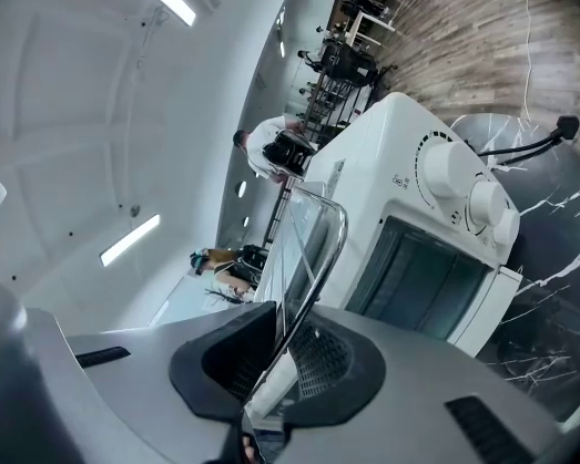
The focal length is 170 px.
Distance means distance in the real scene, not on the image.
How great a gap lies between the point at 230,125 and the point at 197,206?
1.885 meters

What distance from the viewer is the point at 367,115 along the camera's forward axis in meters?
0.103

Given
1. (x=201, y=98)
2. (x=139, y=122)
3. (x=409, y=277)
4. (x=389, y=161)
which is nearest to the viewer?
(x=389, y=161)

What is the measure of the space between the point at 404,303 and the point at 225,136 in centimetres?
341.2

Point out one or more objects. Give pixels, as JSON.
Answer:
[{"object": "rim wire", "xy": [342, 229]}]

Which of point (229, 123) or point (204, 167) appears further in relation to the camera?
point (204, 167)

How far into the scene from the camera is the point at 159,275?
277.2cm

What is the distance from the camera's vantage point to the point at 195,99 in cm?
218.0

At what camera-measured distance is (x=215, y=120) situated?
2.524 metres

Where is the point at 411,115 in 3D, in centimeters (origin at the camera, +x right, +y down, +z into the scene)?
(7.6, -6.9, 7.7)

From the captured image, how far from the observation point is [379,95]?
1959 millimetres

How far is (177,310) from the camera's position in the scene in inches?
95.42

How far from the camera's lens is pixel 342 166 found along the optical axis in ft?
0.438

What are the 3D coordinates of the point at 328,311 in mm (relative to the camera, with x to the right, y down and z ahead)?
(22, 45, 89)

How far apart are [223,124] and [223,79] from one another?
0.827 metres

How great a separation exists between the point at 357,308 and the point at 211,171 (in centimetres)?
349.8

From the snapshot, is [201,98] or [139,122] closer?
[139,122]

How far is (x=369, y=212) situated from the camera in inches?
3.59
